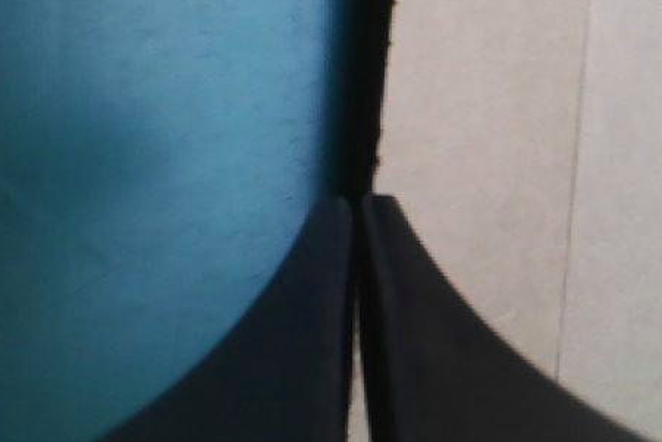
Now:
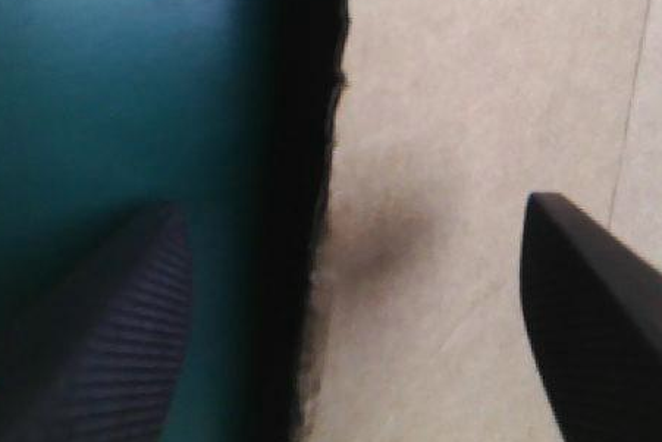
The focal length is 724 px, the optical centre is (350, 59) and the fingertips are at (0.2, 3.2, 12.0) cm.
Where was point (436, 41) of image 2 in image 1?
[432, 148]
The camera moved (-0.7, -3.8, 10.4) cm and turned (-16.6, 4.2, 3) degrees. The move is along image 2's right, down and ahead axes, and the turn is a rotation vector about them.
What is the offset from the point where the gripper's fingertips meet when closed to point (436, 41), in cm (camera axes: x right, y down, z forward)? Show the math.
Match in image 1: (432, 148)
Lens distortion: small
Corrected for the turn = (432, 148) rotated by (16.6, -4.2, -3) degrees = (378, -66)
Disparity in y = -66 - 41 = -107 px
Pixels from centre = -66 - 59 = -125 px
Depth = (focal length · move down - pixels from centre · move ahead) / disparity = (724 · (-3.8) - (-125) · 10.4) / (-107) = (-2751.2 - (-1300)) / (-107) = -1451.2 / (-107) = 13.6 cm
Right of the camera = (x - centre x) · depth / focal length = (436 - 350) · 13.6 / 724 = 1.6 cm
Down from the camera = (y - centre y) · depth / focal length = (41 - 59) · 13.6 / 724 = -0.3 cm
Offset = (right, down, depth) - fingertips = (1.6, -0.3, 13.6) - (0.2, 3.2, 12.0) = (1.4, -3.5, 1.6) cm
Between the fingers? no
